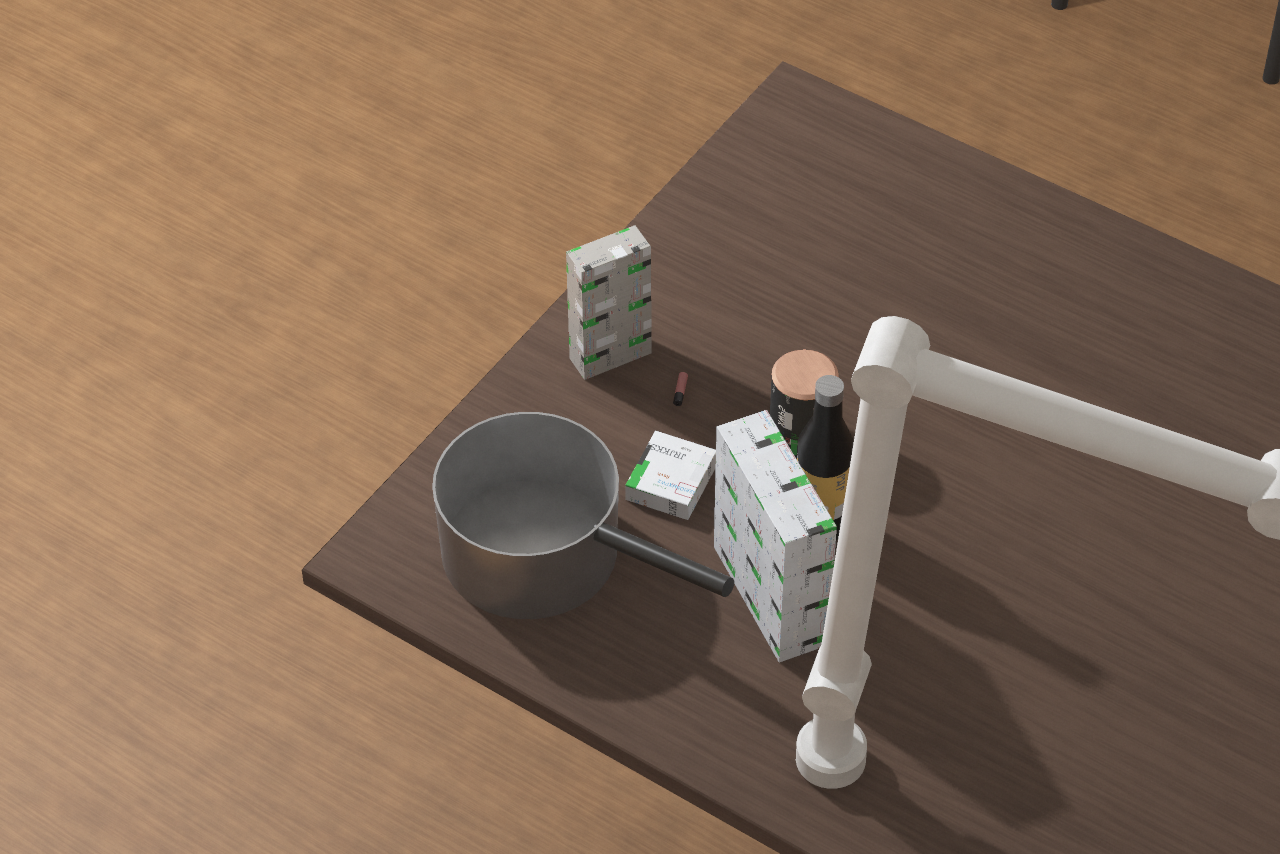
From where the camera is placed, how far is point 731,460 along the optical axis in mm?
3119

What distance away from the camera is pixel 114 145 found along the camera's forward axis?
15.887 feet

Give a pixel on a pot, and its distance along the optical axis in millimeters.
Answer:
(538, 518), 3310 millimeters

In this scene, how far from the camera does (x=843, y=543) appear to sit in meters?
2.800

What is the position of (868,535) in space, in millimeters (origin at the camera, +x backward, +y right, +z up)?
(-2775, 212, -101)

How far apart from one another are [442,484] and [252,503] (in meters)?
1.169

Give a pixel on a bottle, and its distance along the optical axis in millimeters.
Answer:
(827, 447), 3175 millimeters

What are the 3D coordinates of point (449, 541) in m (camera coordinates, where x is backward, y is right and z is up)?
(-3.186, -0.203, -0.122)

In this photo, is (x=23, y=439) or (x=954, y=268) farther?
(x=23, y=439)

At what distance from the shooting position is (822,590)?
3.119 meters

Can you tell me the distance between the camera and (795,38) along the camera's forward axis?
5.000 meters

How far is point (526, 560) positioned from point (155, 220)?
5.838 ft

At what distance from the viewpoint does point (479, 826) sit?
3.997 meters

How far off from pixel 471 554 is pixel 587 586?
14.0 centimetres

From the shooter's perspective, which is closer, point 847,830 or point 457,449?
point 847,830

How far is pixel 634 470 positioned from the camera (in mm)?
3324

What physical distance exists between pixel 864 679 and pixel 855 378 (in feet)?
1.605

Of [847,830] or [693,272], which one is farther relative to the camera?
[693,272]

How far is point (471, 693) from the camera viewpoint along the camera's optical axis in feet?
13.575
